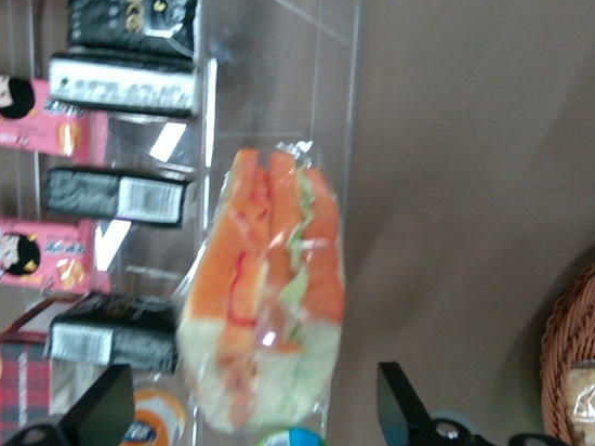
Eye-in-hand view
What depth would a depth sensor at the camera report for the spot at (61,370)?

27.8 cm.

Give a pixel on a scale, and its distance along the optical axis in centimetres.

No scale in this image.

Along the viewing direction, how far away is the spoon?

Not in frame.

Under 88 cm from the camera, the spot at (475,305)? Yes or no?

Yes.

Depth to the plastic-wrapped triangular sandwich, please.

12.3 cm.

